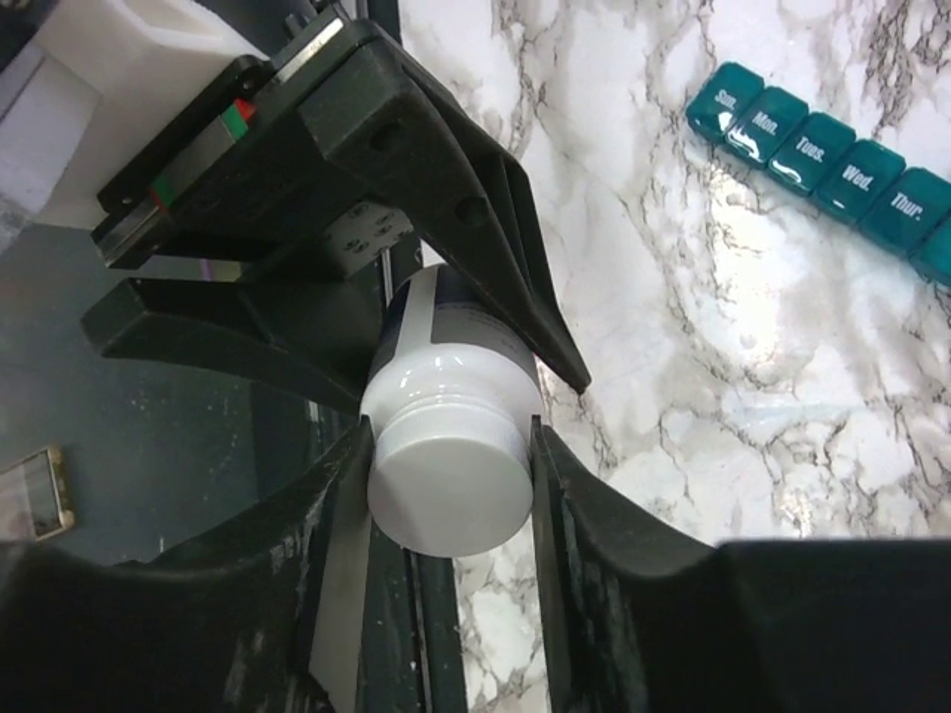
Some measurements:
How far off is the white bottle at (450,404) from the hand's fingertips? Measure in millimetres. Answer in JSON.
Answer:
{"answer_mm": 17}
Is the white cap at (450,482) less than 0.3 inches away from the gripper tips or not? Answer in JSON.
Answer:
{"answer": false}
